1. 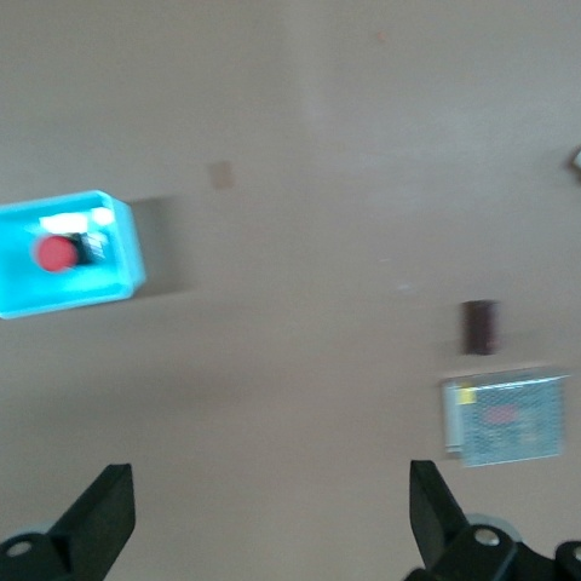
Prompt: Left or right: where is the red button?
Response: left

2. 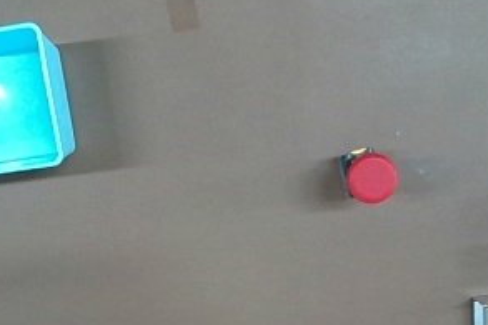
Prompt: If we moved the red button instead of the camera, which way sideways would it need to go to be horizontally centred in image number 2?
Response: left

